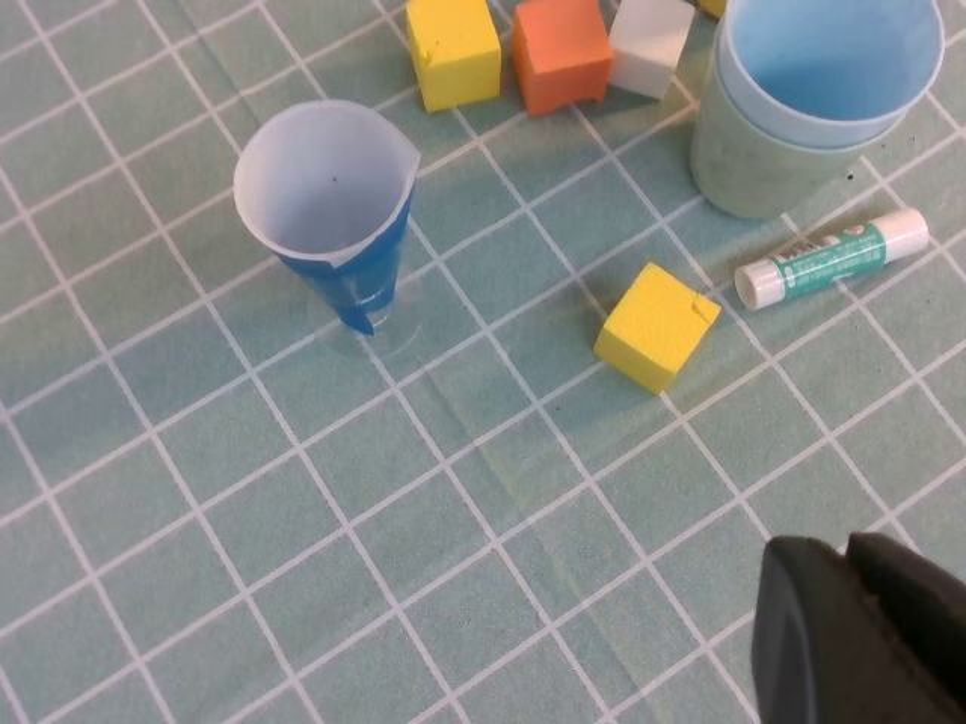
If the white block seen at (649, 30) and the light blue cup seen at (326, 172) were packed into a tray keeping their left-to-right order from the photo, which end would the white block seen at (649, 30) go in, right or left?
Right

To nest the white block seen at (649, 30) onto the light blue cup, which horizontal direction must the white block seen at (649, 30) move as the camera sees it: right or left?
Left

